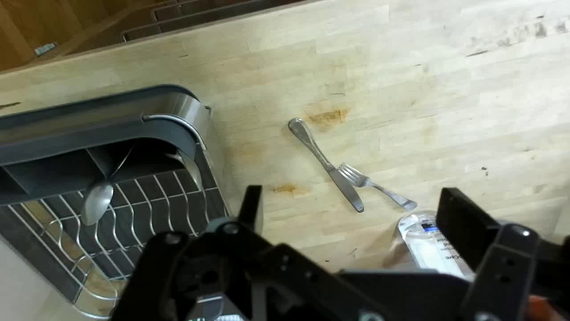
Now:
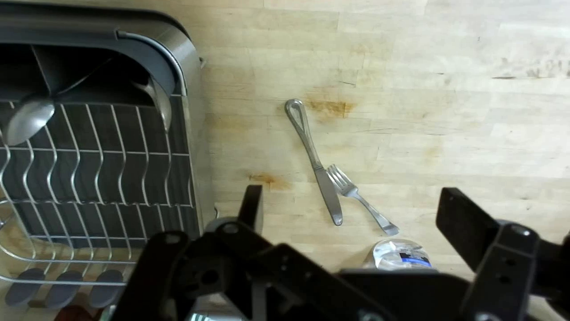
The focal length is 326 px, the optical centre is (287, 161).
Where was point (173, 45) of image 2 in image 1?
[184, 112]
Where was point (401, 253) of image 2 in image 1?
[422, 224]
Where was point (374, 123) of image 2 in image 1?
[369, 120]
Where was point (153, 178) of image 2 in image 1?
[194, 212]
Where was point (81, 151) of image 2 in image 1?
[133, 206]
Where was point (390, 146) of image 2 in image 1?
[389, 135]
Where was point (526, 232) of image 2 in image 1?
on the gripper
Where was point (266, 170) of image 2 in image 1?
[287, 181]
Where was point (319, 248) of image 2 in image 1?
[350, 234]
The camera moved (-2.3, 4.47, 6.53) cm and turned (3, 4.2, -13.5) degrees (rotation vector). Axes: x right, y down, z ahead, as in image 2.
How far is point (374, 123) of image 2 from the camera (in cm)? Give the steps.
In image 1: (369, 120)
Lens distortion: small
With the camera's turn undone = (369, 120) rotated by (-3, -4.2, 13.5) degrees = (349, 155)
Shift in y = 155 - 123 = 32 px
Pixels from centre = 155 - 161 = -6 px
Depth = (focal length * move down - pixels from centre * move ahead) / shift = (326 * 4.47 - (-6) * 6.53) / 32 = (1457.22 - (-39.18)) / 32 = 1496.4 / 32 = 46.8 cm
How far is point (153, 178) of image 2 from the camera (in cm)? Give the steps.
In image 1: (194, 212)
Lens distortion: small
With the camera's turn undone = (194, 212) rotated by (-3, -4.2, 13.5) degrees = (155, 204)
Shift in y = 204 - 178 = 26 px
Pixels from centre = 204 - 161 = 43 px
Depth = (focal length * move down - pixels from centre * move ahead) / shift = (326 * 4.47 - 43 * 6.53) / 26 = (1457.22 - 280.79) / 26 = 1176.43 / 26 = 45.2 cm
